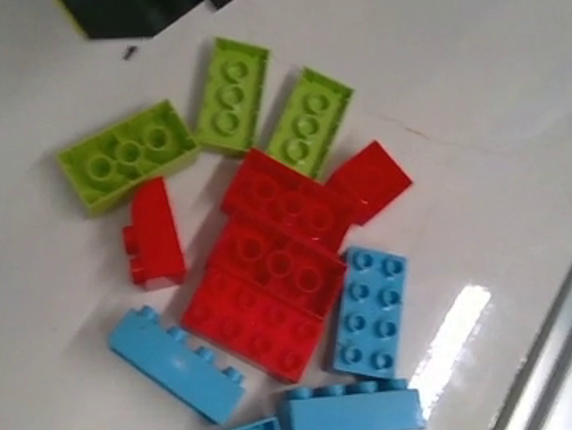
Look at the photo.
- distance from camera to the flat red plate seen at (x=263, y=297) (centimetres): 29.9
- distance from camera to point (x=461, y=375) (centimetres): 33.2
- distance from camera to point (x=306, y=138) (centimetres): 34.3
- distance from camera to point (x=64, y=418) (centimetres): 28.0
- distance from camera to point (x=563, y=370) (centimetres): 34.7
